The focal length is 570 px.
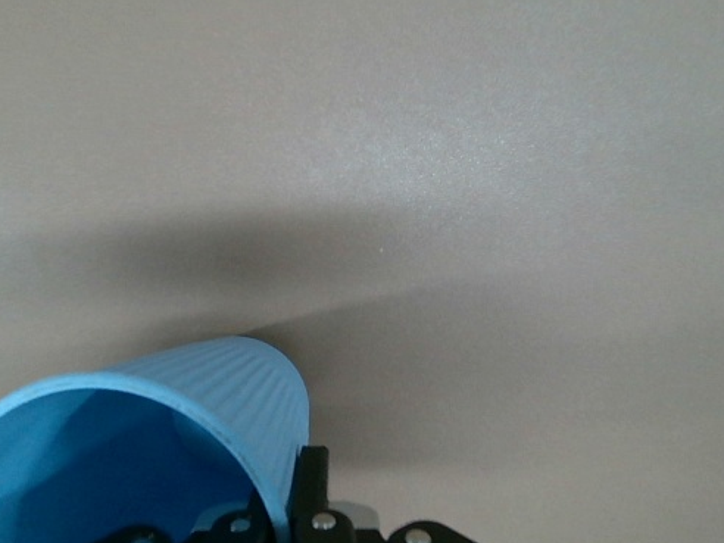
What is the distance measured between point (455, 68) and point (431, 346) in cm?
11.1

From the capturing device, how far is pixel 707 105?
0.228 metres

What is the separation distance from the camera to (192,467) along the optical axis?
20.8 centimetres

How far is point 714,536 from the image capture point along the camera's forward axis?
25.1 centimetres

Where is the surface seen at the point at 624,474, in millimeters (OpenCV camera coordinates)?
(111, 86, 246)

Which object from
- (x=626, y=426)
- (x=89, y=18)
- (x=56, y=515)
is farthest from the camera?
(x=626, y=426)

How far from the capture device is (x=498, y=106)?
0.226 metres

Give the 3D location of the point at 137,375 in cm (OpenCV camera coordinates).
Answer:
(-4.9, 2.3, 12.1)

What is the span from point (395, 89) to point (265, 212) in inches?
2.78

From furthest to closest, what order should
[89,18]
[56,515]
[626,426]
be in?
[626,426] → [89,18] → [56,515]

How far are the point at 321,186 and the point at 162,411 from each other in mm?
104

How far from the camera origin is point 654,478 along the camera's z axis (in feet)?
0.809

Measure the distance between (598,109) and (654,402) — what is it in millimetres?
123

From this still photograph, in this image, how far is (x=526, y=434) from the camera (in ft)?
0.797

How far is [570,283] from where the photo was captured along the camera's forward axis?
0.235 metres

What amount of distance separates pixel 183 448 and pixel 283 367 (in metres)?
0.048

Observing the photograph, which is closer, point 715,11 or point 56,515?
point 56,515

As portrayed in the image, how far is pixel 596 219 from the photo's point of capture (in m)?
0.232

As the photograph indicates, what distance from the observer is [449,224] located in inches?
9.09

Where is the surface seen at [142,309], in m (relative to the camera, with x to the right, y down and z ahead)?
(-0.091, 0.016, 0.232)

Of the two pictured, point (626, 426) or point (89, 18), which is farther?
point (626, 426)

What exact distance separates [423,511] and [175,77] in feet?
0.680

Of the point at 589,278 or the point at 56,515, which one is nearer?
the point at 56,515
